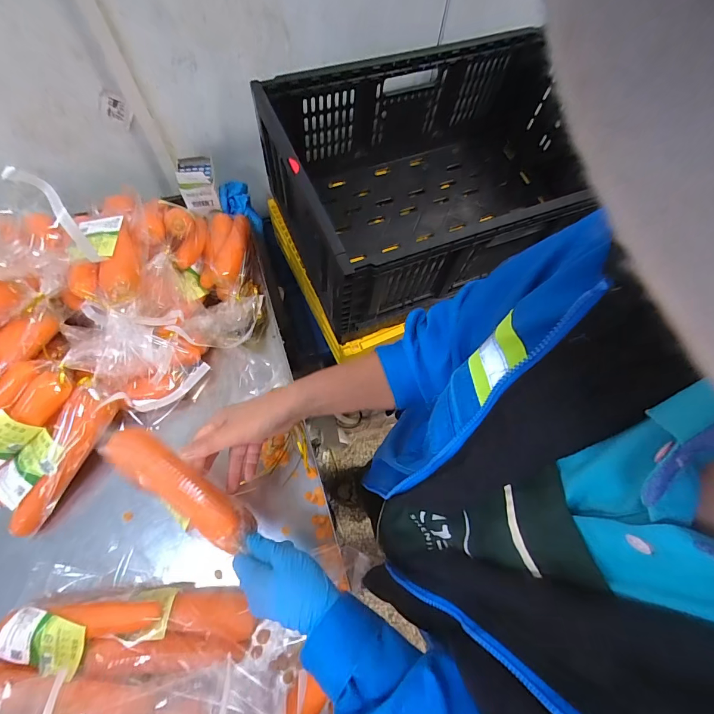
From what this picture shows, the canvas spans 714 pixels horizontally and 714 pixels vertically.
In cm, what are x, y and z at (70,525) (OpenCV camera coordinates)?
(-39.1, 23.0, 50.4)

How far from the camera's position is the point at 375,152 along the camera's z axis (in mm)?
782

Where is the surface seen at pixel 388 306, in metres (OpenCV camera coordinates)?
(0.054, -0.087, 0.630)

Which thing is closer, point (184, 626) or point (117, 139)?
point (184, 626)

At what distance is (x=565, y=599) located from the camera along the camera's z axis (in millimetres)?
214

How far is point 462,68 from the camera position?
69.0cm

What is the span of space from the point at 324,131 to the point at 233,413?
1.894 ft

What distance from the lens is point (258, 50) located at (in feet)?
2.17

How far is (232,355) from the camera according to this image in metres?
0.57

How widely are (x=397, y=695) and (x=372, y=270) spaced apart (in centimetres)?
43.3

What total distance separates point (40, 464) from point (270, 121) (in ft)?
1.87

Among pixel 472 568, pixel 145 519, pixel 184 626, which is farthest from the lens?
pixel 145 519

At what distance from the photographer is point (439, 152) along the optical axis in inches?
32.56

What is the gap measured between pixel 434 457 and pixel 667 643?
0.18 meters

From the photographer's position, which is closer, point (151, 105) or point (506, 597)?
point (506, 597)

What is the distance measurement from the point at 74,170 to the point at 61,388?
476 mm

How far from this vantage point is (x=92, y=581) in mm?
467

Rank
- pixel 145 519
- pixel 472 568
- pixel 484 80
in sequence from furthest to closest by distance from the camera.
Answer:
pixel 484 80
pixel 145 519
pixel 472 568

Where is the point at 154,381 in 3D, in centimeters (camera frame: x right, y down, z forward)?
(-26.6, 3.2, 48.5)

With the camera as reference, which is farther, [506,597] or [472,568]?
[472,568]

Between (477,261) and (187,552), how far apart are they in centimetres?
61.9

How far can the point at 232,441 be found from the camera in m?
0.39

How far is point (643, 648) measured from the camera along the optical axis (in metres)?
0.17
